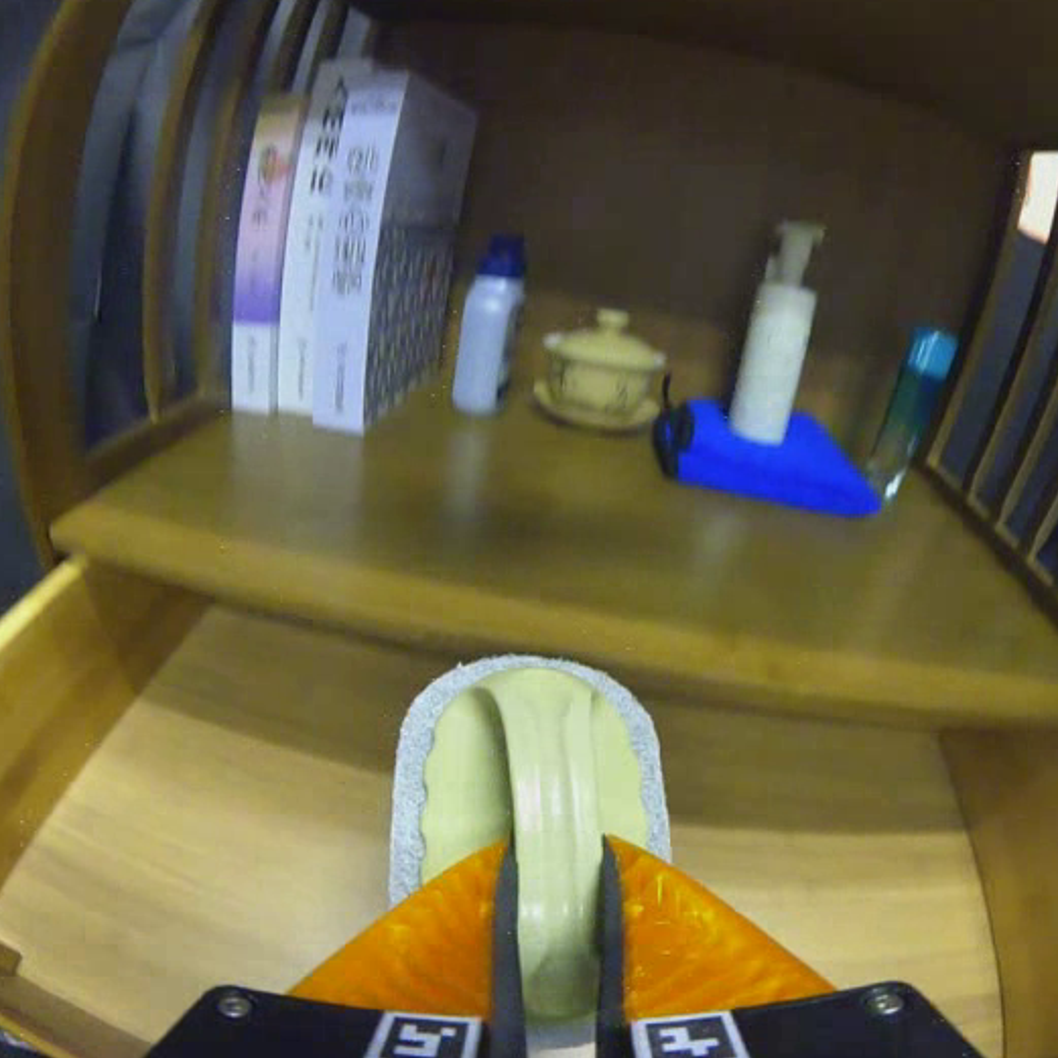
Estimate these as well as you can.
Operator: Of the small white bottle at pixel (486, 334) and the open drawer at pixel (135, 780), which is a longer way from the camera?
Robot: The small white bottle sits farther back.
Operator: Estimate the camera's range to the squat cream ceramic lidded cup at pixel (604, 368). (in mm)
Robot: 399 millimeters or so.
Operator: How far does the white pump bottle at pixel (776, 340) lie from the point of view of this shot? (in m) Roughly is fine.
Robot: Maybe 0.41 meters.
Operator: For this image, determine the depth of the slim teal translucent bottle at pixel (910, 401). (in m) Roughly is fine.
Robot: Roughly 0.41 meters from the viewpoint.
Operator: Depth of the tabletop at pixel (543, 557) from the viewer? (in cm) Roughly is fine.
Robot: Approximately 29 centimeters.
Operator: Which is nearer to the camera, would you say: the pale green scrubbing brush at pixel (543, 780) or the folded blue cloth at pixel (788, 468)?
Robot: It's the pale green scrubbing brush.
